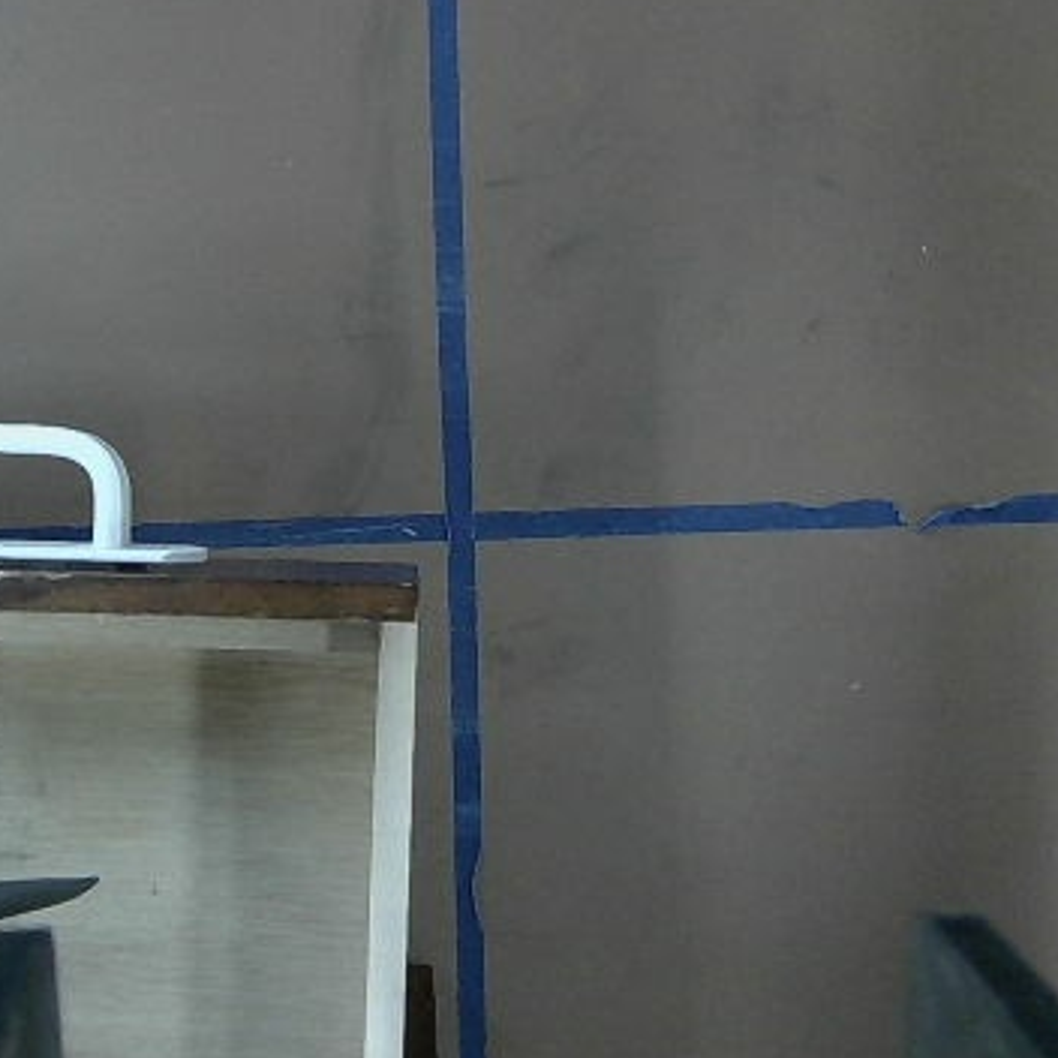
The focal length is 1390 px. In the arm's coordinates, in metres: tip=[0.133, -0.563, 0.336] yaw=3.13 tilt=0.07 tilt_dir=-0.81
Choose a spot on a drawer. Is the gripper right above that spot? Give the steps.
Drawer: at (7, 740)
Spot straight below the gripper: (451, 559)
Offset right in the image ≈ -0.124 m
Offset up in the image ≈ -0.031 m
Image right, in the arm's axes = (cos(yaw), sin(yaw)) = (cos(3.13), sin(3.13)) = (-1.000, 0.012)
Image up, in the arm's axes = (-sin(yaw), cos(yaw)) = (-0.012, -1.000)
Move = offset right · image right + offset up · image up = -0.124 · (-1.000, 0.012) + (-0.031) · (-0.012, -1.000) = (0.124, 0.030) m
Target = tip + move = (0.133, -0.563) + (0.124, 0.030) = (0.257, -0.533) m
Distance to move = √(0.124² + 0.030²) = 0.128 m
Lined up (within 0.02 m)? 0.128 ≥ 0.02, so no
